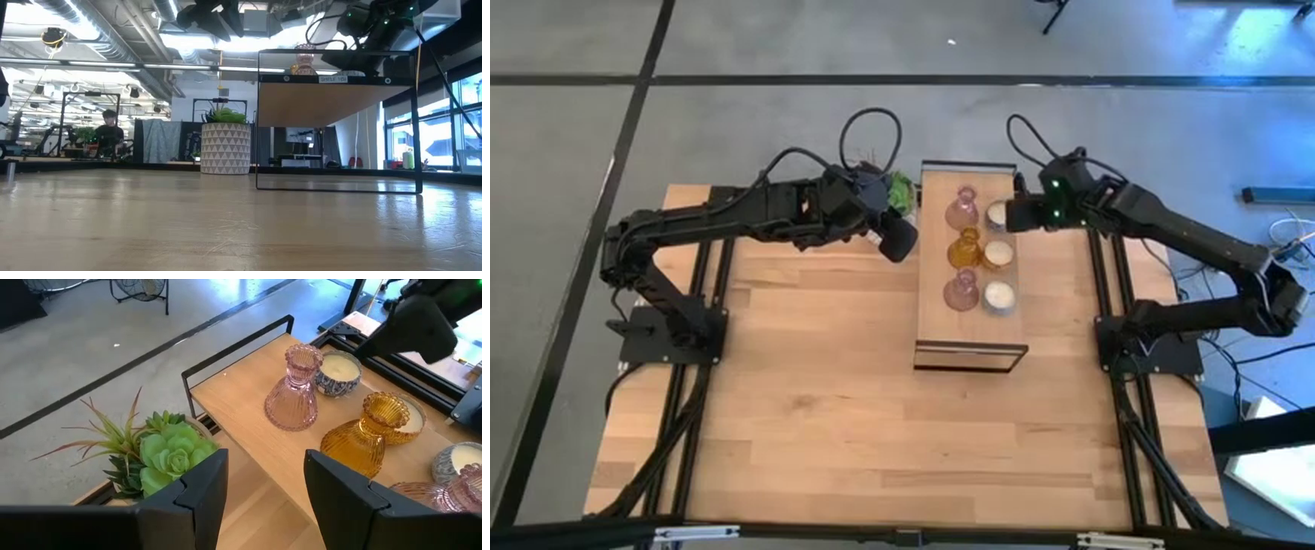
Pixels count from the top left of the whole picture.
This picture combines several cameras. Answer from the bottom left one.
**Question:** Need the left-right offset of the green succulent at x=162, y=448 wrt the fingertips.
**Answer:** 10.1 cm to the left.

**Question:** Looking down the gripper's axis, how far ahead of the tips is the green succulent at x=162, y=448?
**Answer:** About 14.9 cm along the axis.

